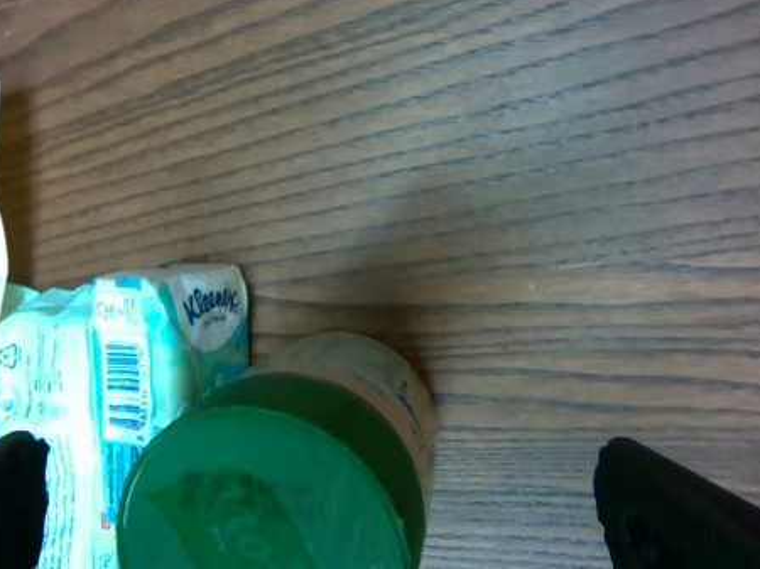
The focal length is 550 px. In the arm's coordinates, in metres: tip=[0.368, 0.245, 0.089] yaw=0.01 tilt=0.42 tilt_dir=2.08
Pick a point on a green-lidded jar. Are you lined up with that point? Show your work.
Green-lidded jar: pixel (277, 483)
Where the gripper would land: (354, 423)
Error right in the picture ≈ -0.014 m
Error up in the picture ≈ -0.011 m
Picture right, in the arm's axes = (cos(yaw), sin(yaw)) = (cos(0.01), sin(0.01)) = (1.000, 0.010)
Picture up, in the arm's axes = (-sin(yaw), cos(yaw)) = (-0.010, 1.000)
Move = error right × picture right + error up × picture up = -0.014 × (1.000, 0.010) + (-0.011) × (-0.010, 1.000) = (-0.014, -0.011) m
New position = tip + move = (0.368, 0.245) + (-0.014, -0.011) = (0.354, 0.234) m
Distance to move = √((-0.014)² + (-0.011)²) = 0.018 m
Lined up (within 0.02 m)? 0.018 < 0.02, so yes
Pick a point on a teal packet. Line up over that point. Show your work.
Teal packet: pixel (120, 348)
Where the gripper would land: (354, 423)
Error right in the picture ≈ -0.074 m
Error up in the picture ≈ 0.006 m
Picture right, in the arm's axes = (cos(yaw), sin(yaw)) = (cos(0.01), sin(0.01)) = (1.000, 0.010)
Picture up, in the arm's axes = (-sin(yaw), cos(yaw)) = (-0.010, 1.000)
Move = error right × picture right + error up × picture up = -0.074 × (1.000, 0.010) + 0.006 × (-0.010, 1.000) = (-0.074, 0.005) m
New position = tip + move = (0.368, 0.245) + (-0.074, 0.005) = (0.294, 0.250) m
Distance to move = √((-0.074)² + 0.005²) = 0.074 m
Lined up before the move (within 0.02 m)? 0.074 ≥ 0.02, so no
